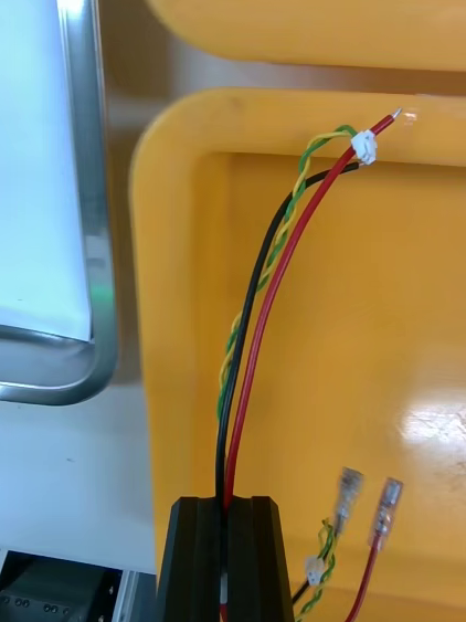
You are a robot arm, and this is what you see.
How far is point (458, 14) from where the picture was taken? Use a full sentence. The camera's distance to point (458, 14) comes out to 4 inches.
which is nearer, point (23, 443) or point (190, 328)
Use a full sentence. Of point (23, 443) and point (190, 328), the camera is closer to point (190, 328).
Measure how far point (162, 461) and point (236, 16) are from each other. Use a full sentence. The direct distance between point (162, 461) and point (236, 16) works out to 6 inches.
How far into the scene is point (162, 461), counting from the camera? Use a full sentence. From where the picture was taken, point (162, 461) is about 6 inches away.
Please determine whether point (325, 350) is closer to the camera than point (169, 412). No.
